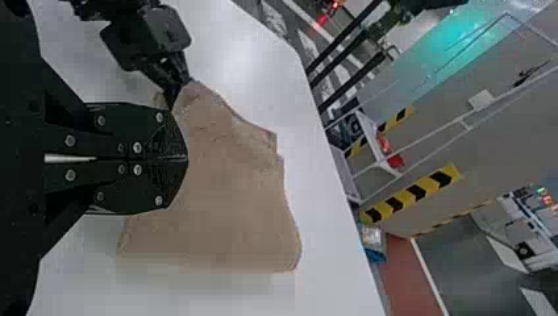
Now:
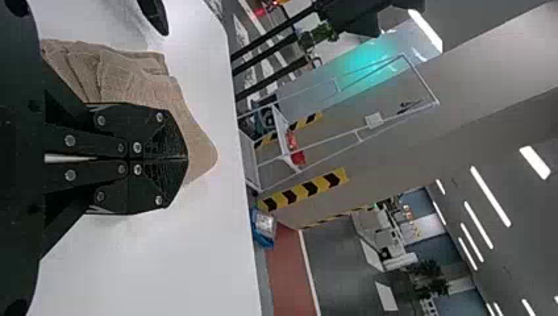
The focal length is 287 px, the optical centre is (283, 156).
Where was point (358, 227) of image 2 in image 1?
[480, 222]
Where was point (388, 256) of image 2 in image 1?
[530, 252]
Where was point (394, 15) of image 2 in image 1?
out of view
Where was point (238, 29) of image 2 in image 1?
[305, 43]
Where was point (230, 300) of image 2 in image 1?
out of view
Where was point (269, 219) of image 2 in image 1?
[375, 232]
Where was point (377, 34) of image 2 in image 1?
[464, 1]
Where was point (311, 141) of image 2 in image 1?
[407, 141]
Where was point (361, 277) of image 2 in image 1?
[500, 283]
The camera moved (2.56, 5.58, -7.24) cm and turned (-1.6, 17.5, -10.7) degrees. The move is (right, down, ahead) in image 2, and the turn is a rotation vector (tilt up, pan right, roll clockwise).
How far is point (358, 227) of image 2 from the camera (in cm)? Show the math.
Match in image 1: (480, 222)
Lens distortion: small
Without the rotation = (480, 222) rotated by (1.6, -17.5, 10.7) degrees = (358, 228)
Disparity in y = 228 - 227 = 1 px, too small to triangulate
Depth ≈ 684.9 cm
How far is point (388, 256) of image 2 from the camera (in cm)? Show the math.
Match in image 1: (530, 252)
Lens distortion: small
Without the rotation = (530, 252) rotated by (1.6, -17.5, 10.7) degrees = (389, 257)
Disparity in x = 389 - 388 = 1 px, too small to triangulate
Depth ≈ 851.9 cm
